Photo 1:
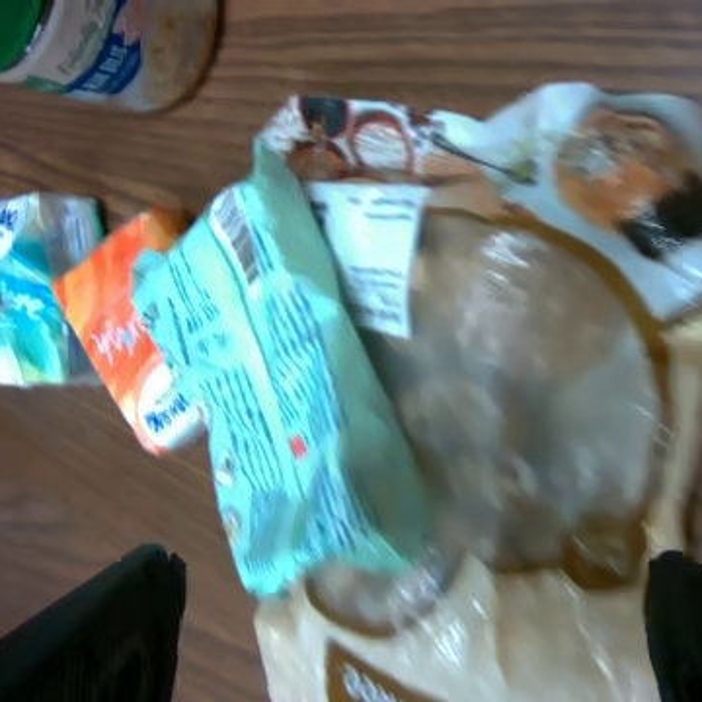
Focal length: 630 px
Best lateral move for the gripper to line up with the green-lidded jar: left.
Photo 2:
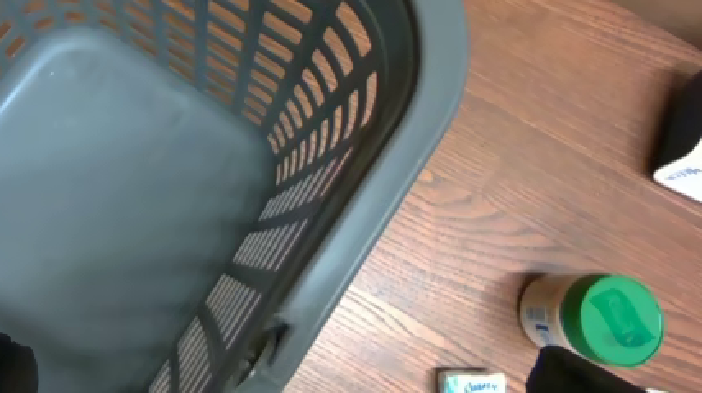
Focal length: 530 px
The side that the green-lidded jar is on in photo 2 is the right.
